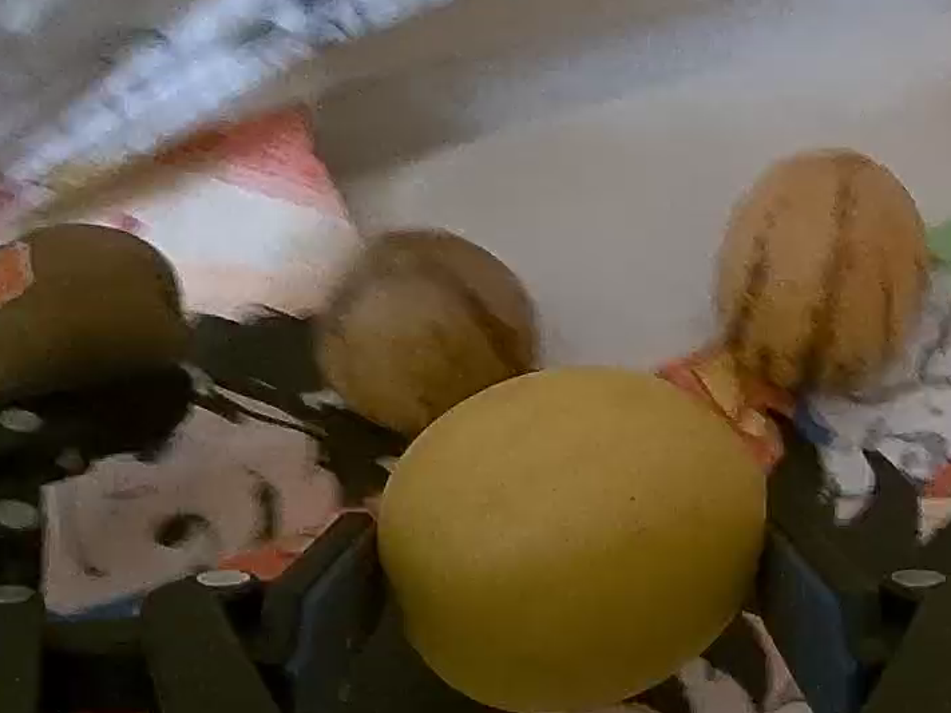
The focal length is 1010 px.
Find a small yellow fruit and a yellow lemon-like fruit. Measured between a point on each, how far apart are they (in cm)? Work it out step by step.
Small yellow fruit: pixel (824, 262), depth ≈ 20.6 cm
Yellow lemon-like fruit: pixel (571, 534), depth ≈ 12.0 cm
Difference across the image ≈ 6.4 cm
Depth difference = 20.6 - 12.0 = 8.6 cm
Distance = sqrt(difference across the image^2 + depth difference^2) = sqrt(6.4^2 + 8.6^2) = 10.7 cm
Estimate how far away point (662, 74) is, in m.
0.321
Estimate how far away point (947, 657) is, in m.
0.078
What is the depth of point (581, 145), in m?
0.307
